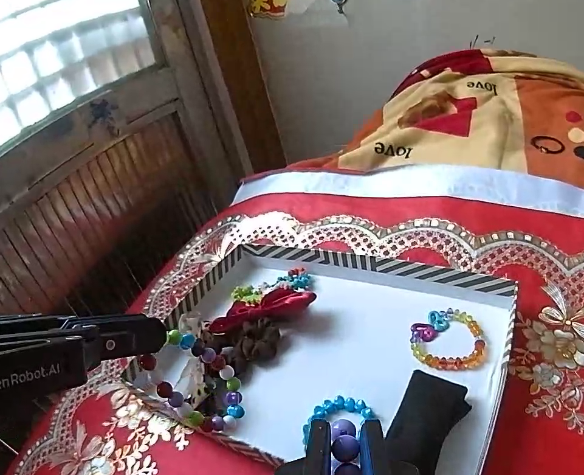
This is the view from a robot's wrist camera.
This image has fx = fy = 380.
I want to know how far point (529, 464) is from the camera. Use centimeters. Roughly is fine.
Approx. 19 centimeters.
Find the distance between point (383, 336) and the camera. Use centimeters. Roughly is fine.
Approx. 33 centimeters.
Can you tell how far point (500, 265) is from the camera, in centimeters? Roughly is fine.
Approx. 35 centimeters.
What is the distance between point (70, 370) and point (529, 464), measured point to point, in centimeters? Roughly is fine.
Approx. 28 centimeters.
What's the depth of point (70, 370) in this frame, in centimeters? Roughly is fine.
Approx. 11 centimeters.
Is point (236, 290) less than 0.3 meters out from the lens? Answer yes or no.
No.
